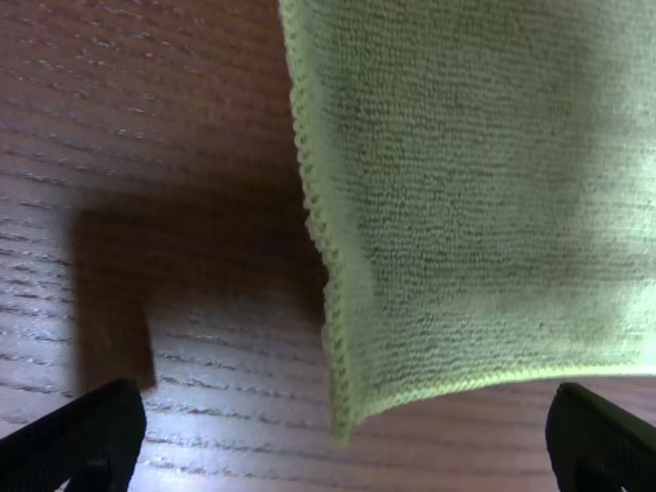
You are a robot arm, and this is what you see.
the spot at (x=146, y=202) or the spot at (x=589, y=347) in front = the spot at (x=146, y=202)
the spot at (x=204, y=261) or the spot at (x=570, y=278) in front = the spot at (x=204, y=261)
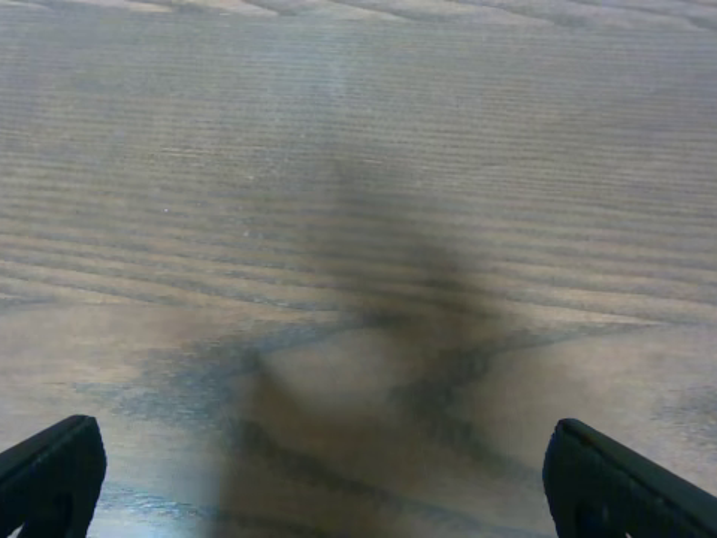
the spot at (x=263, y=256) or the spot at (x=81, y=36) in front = the spot at (x=263, y=256)
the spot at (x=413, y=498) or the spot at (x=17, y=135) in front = the spot at (x=413, y=498)
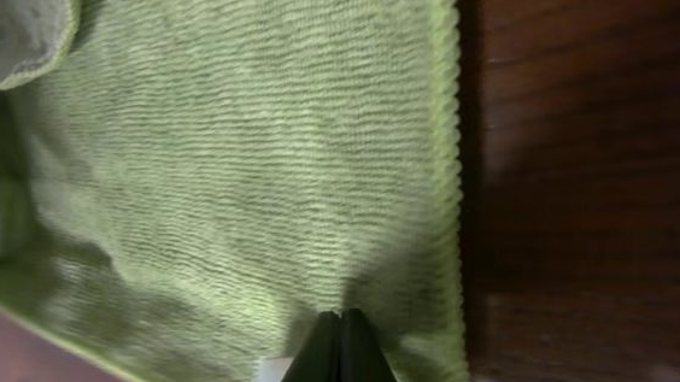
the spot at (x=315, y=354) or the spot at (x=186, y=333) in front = the spot at (x=315, y=354)
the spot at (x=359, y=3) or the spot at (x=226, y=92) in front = the spot at (x=359, y=3)
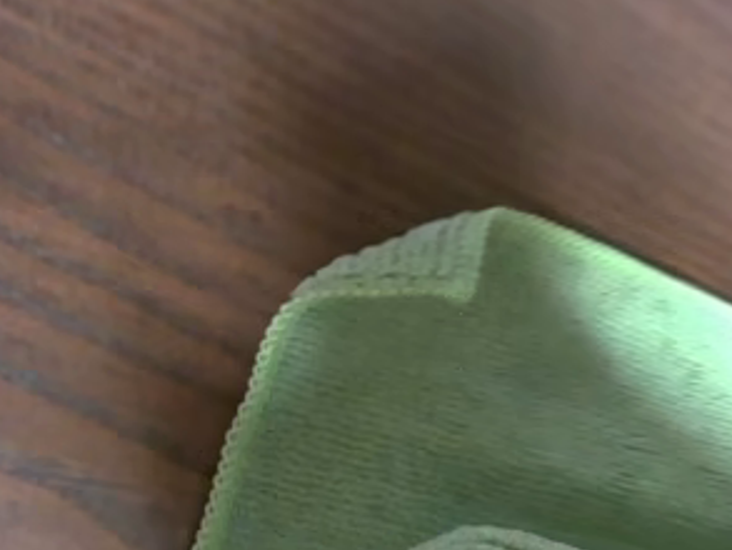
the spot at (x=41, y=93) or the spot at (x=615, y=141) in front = the spot at (x=41, y=93)
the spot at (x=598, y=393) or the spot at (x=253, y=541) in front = the spot at (x=253, y=541)
